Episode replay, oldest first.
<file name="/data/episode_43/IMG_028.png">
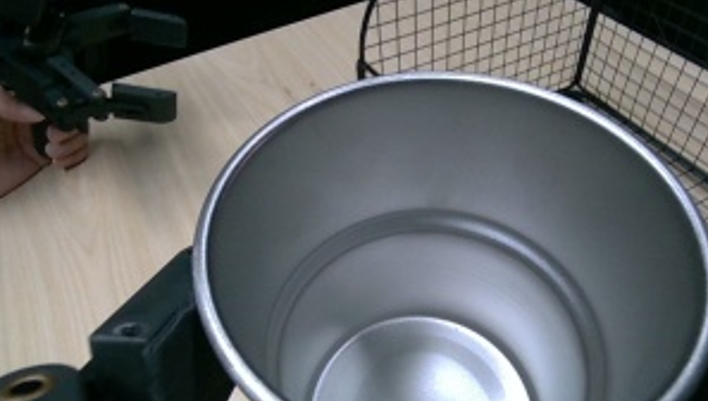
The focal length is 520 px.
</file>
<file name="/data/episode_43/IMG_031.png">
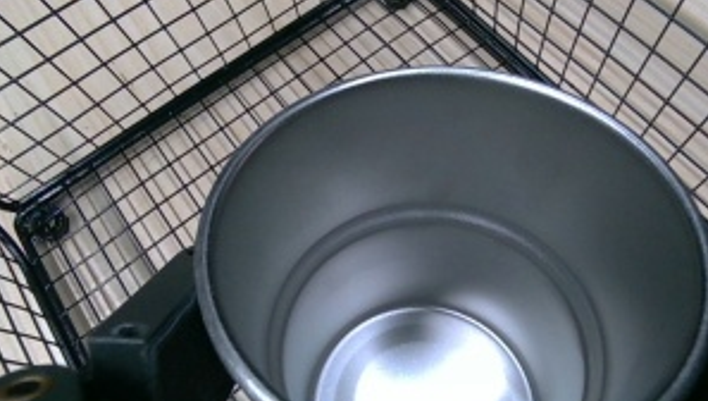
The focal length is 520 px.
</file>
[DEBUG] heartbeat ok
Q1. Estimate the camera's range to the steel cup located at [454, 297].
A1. 130 millimetres

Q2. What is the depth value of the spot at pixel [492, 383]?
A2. 121 millimetres

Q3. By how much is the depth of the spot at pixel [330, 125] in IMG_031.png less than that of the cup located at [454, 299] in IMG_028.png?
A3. 34 millimetres

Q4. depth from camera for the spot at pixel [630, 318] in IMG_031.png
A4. 82 millimetres

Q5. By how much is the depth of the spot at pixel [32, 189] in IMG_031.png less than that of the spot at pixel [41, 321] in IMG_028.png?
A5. 111 millimetres

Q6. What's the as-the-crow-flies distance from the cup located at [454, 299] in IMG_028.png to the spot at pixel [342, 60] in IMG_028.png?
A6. 431 millimetres

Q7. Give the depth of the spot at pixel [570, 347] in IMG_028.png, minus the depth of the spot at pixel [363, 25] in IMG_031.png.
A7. -136 millimetres

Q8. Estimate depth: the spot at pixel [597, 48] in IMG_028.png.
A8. 496 millimetres

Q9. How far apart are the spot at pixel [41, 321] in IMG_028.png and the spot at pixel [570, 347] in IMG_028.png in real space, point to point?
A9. 344 millimetres

